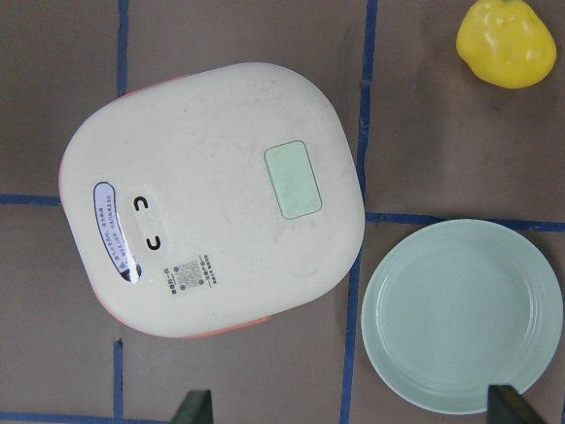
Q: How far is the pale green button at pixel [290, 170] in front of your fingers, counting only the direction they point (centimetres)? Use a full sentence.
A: Moving straight along its axis, the tool tip reaches the level of the pale green button at pixel [290, 170] after 12.1 centimetres.
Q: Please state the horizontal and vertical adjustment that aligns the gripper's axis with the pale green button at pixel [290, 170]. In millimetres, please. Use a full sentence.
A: The alignment correction needed for the pale green button at pixel [290, 170] in the gripper's own frame is 27 millimetres to the left and 86 millimetres up.
